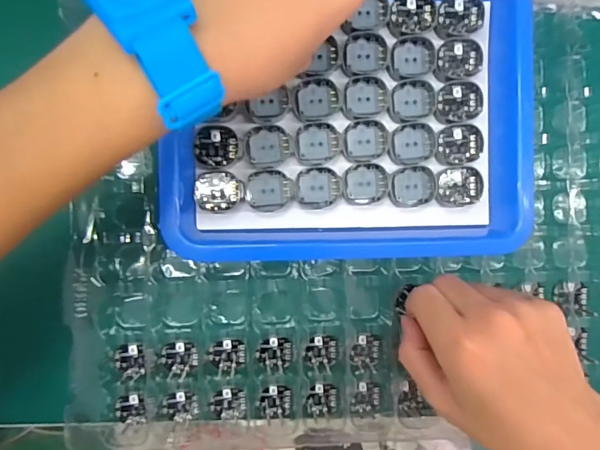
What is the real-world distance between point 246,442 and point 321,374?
100 mm

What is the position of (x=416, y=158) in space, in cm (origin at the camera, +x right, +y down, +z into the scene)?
(7.2, -4.1, 26.3)

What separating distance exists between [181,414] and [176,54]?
0.230m

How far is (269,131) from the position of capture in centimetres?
25.4

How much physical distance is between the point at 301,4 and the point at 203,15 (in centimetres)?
4.0

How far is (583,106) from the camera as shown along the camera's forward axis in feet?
0.991

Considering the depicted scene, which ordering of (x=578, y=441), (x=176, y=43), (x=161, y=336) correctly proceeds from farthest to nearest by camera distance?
1. (x=161, y=336)
2. (x=578, y=441)
3. (x=176, y=43)

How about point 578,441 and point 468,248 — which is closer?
point 578,441

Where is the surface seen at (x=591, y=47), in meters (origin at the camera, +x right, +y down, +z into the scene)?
(0.201, -0.123, 0.296)

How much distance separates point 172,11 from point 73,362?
0.219m

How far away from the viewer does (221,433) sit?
0.327 metres

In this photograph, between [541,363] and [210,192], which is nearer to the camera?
[541,363]

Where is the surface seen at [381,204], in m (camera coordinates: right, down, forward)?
(0.050, -0.013, 0.264)

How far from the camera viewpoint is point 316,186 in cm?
25.7

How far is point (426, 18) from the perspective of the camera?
0.259 meters

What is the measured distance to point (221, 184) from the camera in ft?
0.824

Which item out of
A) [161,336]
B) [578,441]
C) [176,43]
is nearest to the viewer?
[176,43]

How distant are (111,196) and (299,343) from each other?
15.7cm

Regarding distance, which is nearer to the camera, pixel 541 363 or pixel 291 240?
pixel 541 363

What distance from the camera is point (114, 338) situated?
260 millimetres

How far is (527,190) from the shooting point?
0.254m

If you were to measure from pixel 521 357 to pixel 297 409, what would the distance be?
0.482ft

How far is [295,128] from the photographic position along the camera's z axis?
10.01 inches
